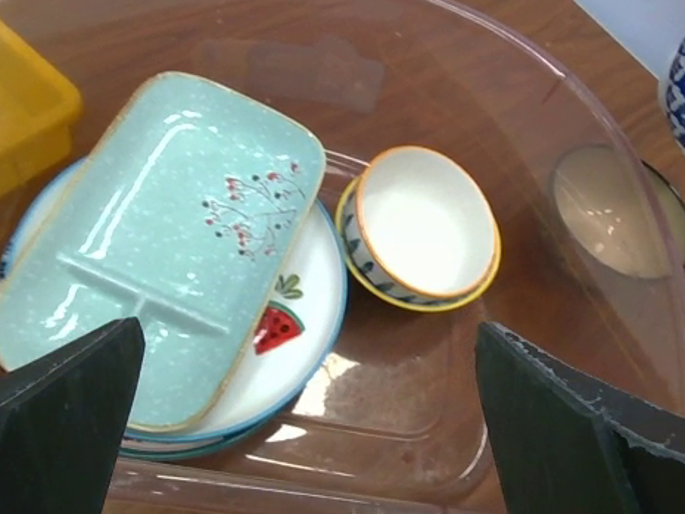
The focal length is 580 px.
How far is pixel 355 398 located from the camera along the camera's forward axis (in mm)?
404

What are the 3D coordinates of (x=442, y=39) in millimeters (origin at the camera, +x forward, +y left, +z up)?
(394, -69, 151)

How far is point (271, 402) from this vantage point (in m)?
0.343

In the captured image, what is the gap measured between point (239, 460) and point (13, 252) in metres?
0.188

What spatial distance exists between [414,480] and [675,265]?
211 mm

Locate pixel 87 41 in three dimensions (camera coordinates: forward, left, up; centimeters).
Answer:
(35.7, 16.2, 13.7)

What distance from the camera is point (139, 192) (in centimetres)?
36.1

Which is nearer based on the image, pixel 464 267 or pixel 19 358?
pixel 19 358

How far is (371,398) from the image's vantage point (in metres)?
0.407

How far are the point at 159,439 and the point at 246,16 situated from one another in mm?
279

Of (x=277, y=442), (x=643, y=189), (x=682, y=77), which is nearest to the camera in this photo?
(x=682, y=77)

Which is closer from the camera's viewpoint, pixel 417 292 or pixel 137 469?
pixel 137 469

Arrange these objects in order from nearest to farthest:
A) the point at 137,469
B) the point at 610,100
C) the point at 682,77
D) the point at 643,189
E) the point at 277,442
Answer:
the point at 137,469
the point at 682,77
the point at 643,189
the point at 277,442
the point at 610,100

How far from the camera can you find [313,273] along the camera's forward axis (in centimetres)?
38.7

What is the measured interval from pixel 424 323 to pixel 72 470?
35.5 centimetres

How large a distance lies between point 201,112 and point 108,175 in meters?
0.075

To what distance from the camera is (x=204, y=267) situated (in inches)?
14.05

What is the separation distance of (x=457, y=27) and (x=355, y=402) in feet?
0.874

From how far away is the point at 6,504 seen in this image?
8.8 centimetres

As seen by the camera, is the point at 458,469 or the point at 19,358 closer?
the point at 19,358

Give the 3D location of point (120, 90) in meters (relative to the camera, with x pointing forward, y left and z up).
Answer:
(0.406, 0.160, 0.120)

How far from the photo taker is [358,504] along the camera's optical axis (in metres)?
0.224

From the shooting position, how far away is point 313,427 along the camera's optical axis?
0.388 m
